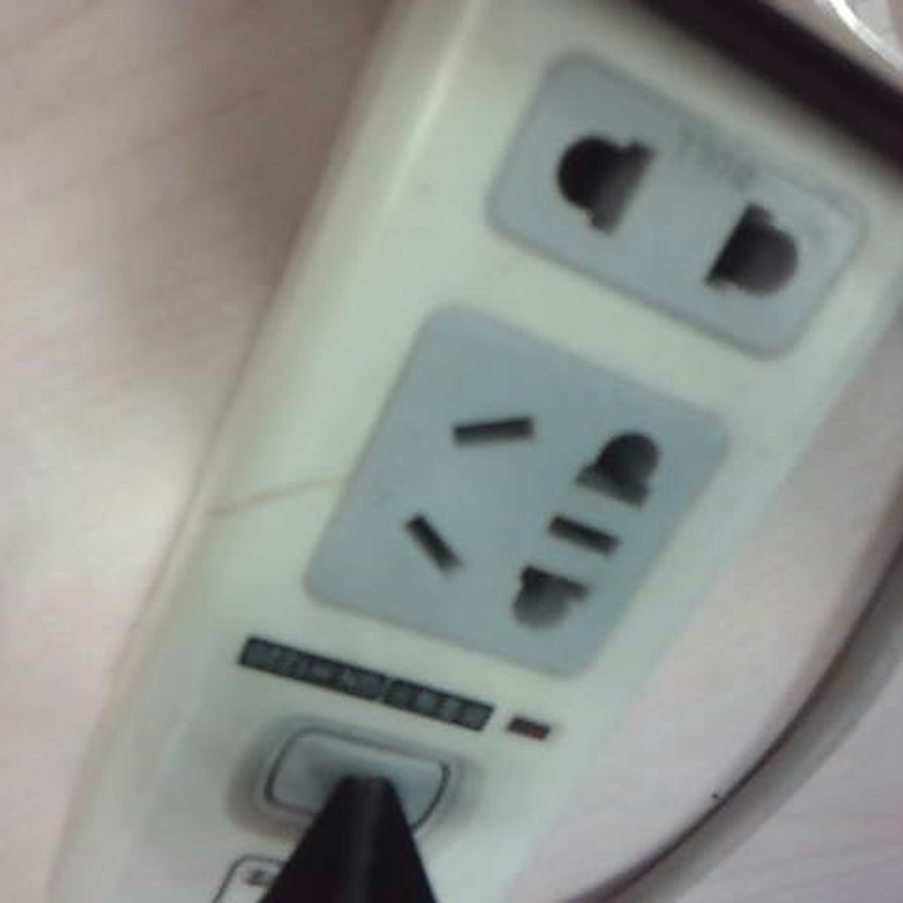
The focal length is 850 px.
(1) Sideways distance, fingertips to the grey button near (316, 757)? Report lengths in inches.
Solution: 0.2 in left.
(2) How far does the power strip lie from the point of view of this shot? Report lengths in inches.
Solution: 3.1 in.
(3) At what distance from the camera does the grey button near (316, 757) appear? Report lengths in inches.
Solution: 3.8 in.
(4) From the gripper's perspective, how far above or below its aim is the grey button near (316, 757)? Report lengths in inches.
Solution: 0.1 in up.
